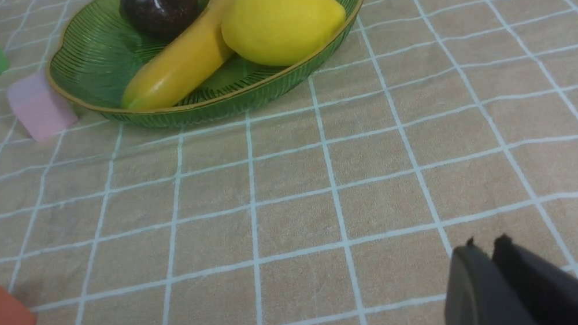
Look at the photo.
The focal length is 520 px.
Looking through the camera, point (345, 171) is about 30.8 cm away.
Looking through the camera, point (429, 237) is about 26.3 cm away.
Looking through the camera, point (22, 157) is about 38.9 cm away.
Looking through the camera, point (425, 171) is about 29.4 cm away.
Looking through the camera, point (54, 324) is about 27.6 cm away.
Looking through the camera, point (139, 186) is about 33.9 cm away.
